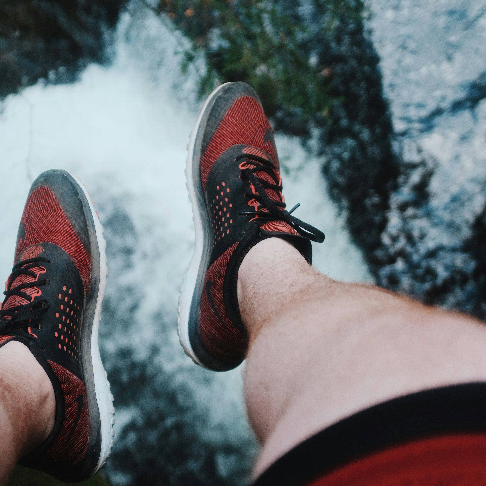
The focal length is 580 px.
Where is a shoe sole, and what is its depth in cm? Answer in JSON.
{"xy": [91, 338], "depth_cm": 52.2}
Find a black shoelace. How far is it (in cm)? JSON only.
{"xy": [267, 202], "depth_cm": 46.9}
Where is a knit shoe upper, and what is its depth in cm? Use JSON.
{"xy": [60, 320], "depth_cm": 46.1}
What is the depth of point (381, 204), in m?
0.59
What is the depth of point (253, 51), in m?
0.56
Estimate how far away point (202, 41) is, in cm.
58.8
